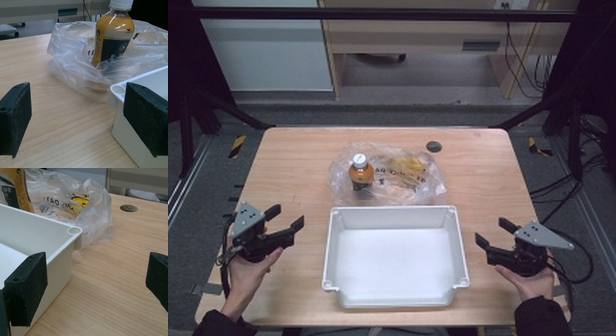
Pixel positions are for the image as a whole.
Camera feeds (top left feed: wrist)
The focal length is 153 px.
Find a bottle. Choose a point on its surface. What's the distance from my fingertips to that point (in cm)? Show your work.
Where the fingertips would meet: at (74, 94), depth ≈ 11.4 cm
Bottle: at (112, 31), depth ≈ 21.8 cm
Forward = object depth - fingertip depth = 21.8 - 11.4 = 10.4 cm
Right of the fingertips ≈ 6.3 cm
Down from the fingertips ≈ -8.3 cm
Distance = √(forward² + right² + down²) = √(10.4² + 6.3² + (-8.3)²) = 14.7 cm
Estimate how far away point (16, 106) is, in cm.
7.5
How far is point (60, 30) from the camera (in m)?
0.295
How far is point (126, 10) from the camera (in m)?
0.210
